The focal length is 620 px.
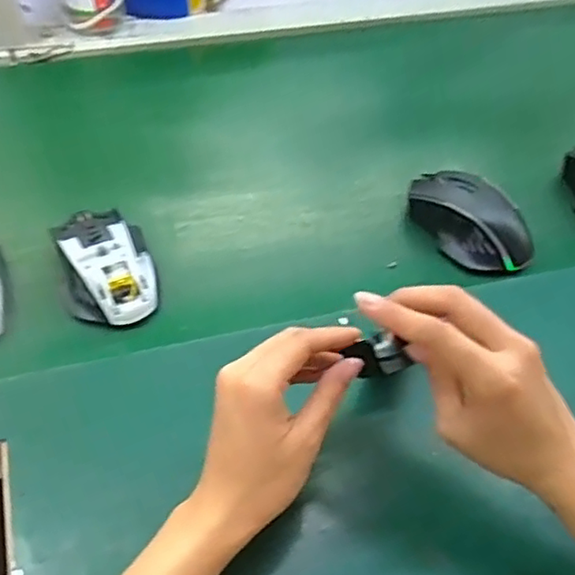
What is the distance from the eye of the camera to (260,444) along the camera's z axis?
319 mm

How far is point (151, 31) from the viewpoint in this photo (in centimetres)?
74.6

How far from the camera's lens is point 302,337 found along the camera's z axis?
338 mm

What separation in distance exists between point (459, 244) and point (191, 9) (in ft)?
1.460

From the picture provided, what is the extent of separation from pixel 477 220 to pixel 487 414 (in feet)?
0.794

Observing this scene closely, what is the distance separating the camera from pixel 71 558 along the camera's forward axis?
354 mm

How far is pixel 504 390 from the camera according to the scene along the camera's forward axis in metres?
0.308

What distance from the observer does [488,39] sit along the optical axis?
3.153ft

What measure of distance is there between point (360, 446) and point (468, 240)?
0.209 m

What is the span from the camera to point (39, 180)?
31.05 inches

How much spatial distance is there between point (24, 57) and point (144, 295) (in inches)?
14.60

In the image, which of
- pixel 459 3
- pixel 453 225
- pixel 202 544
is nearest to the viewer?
pixel 202 544

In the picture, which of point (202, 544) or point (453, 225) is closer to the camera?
point (202, 544)

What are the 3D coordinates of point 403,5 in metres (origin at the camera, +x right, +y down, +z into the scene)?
(0.139, -0.335, 0.822)

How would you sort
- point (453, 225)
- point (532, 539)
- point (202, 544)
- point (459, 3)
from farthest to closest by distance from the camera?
point (459, 3)
point (453, 225)
point (532, 539)
point (202, 544)

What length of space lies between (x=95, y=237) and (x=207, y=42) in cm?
41.8

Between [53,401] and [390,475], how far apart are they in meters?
0.244

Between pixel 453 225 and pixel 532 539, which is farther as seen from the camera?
pixel 453 225

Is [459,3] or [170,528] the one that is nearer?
[170,528]

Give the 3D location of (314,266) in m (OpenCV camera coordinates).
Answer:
(0.022, -0.014, 0.529)

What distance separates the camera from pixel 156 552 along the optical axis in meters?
0.309

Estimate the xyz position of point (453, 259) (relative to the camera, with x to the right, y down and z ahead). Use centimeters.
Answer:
(14.0, -2.0, 54.2)

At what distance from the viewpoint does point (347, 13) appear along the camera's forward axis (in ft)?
2.676
